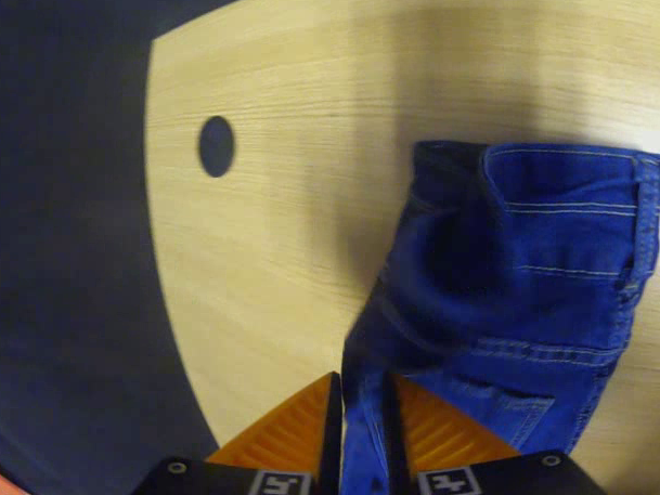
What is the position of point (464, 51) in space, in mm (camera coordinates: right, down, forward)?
(73, -122, 152)

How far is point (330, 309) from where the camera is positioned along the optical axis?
260 mm

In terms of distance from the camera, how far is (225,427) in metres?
0.468

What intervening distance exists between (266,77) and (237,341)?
0.295 m

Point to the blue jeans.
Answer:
(521,270)

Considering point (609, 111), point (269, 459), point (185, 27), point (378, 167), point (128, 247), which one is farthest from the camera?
point (128, 247)

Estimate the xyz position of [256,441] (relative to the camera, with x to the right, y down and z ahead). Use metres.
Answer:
(-0.023, 0.066, 0.088)

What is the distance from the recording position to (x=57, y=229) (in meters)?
0.284

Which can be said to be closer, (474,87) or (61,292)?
(474,87)

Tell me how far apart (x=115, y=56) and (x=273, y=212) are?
0.290 m

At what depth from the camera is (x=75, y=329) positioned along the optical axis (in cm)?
30.5

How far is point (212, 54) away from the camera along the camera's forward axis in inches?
10.57

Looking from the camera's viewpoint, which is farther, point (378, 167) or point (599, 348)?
point (378, 167)

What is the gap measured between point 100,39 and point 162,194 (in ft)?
0.747

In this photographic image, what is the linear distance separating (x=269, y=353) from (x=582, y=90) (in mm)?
345

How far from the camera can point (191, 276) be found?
1.237 feet

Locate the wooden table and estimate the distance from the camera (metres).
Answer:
(500, 42), 0.139 metres

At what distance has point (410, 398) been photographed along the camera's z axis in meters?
0.116

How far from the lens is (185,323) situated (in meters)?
0.421
